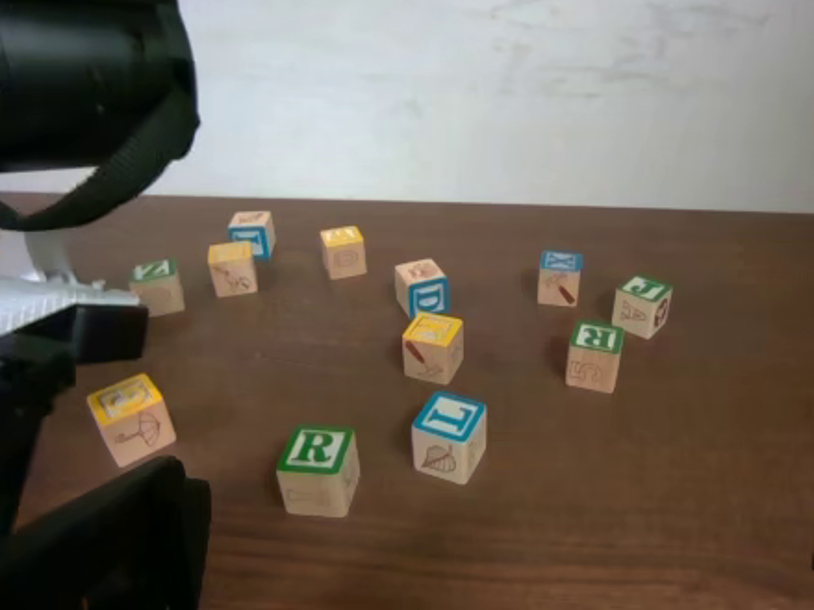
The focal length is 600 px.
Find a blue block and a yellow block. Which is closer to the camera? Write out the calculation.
Blue block: pixel (451, 434), depth ≈ 30.6 cm
Yellow block: pixel (432, 345), depth ≈ 37.8 cm
Compare the depths: 30.6 < 37.8
Answer: blue block
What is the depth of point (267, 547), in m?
0.281
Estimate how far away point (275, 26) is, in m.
0.571
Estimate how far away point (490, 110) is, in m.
0.608
